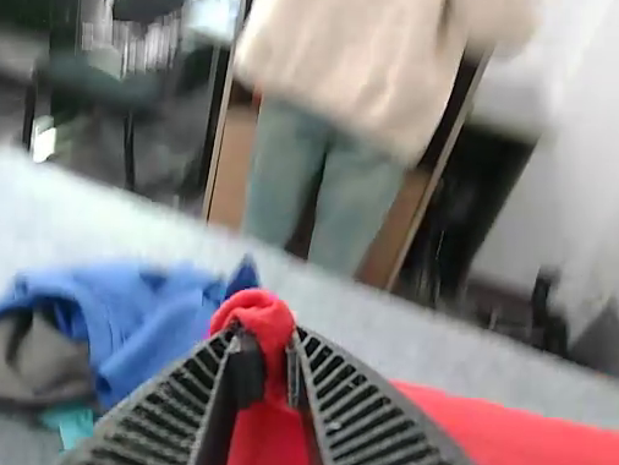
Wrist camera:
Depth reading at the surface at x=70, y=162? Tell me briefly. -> Roughly 2.00m.
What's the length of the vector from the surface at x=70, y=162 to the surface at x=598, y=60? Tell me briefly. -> Just about 1.73m.
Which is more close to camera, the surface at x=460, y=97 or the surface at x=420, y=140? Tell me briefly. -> That's the surface at x=420, y=140.
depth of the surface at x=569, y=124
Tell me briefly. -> Depth: 1.65m.
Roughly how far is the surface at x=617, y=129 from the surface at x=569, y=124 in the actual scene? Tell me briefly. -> Roughly 0.13m in a straight line.
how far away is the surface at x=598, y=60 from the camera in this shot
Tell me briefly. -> The camera is 1.56m from the surface at x=598, y=60.
